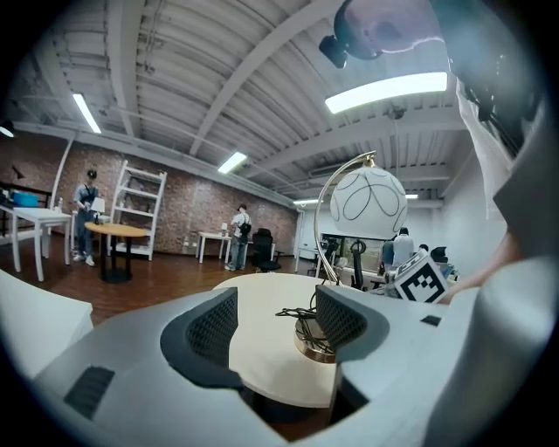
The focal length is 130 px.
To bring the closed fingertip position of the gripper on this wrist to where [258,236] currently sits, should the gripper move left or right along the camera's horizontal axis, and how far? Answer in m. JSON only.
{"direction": "left", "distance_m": 0.439}

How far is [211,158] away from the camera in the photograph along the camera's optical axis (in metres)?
3.55

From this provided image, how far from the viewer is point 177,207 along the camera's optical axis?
329.0 centimetres

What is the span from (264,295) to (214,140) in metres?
3.54

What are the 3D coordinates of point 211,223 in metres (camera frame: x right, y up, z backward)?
(-2.159, -0.077, -4.062)

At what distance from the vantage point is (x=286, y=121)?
2.09m

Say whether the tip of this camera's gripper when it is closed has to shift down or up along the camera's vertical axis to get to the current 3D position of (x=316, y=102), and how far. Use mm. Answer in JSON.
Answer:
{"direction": "up", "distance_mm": 1871}

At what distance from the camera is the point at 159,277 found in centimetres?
183.4

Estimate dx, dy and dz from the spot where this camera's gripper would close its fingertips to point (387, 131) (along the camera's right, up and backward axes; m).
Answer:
(1.647, 1.421, -1.312)

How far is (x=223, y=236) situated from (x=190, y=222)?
3.554ft

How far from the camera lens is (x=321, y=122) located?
6.435ft

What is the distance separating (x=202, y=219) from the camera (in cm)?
383.2

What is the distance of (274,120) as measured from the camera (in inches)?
82.70

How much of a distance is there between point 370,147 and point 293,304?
10.551 feet

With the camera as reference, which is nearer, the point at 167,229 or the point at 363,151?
the point at 363,151

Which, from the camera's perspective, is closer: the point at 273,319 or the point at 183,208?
the point at 273,319

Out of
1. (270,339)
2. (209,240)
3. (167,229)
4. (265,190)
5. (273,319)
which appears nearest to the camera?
(270,339)

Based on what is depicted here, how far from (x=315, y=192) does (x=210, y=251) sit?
15.557 feet

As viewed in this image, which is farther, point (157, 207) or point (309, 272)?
point (309, 272)

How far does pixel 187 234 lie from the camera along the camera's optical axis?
11.561 ft

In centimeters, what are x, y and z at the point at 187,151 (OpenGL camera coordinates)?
(-266.2, 206.9, -318.0)

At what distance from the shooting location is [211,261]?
12.077 feet

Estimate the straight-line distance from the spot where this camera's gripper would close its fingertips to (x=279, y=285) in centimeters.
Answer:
85.1

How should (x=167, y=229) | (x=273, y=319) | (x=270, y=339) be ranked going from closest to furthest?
(x=270, y=339)
(x=273, y=319)
(x=167, y=229)

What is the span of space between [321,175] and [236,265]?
3.36 m

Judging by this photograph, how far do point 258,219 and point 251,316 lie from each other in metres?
5.02

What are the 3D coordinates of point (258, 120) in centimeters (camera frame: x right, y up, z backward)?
(-37.2, 190.2, -212.7)
